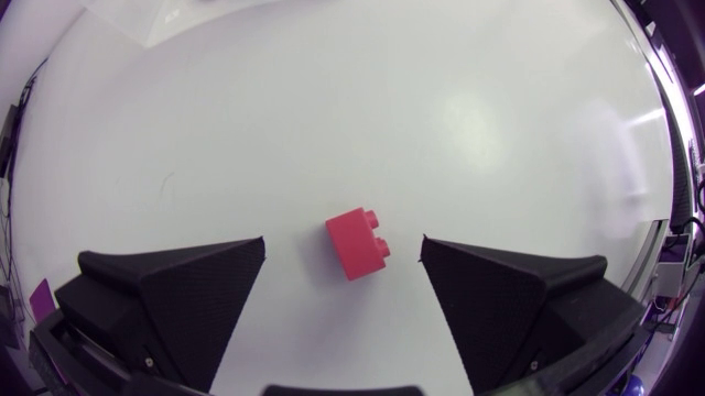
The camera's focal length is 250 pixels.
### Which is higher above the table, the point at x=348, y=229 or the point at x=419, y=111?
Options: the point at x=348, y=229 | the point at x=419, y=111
the point at x=348, y=229

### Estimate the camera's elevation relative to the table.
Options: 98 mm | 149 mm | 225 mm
149 mm

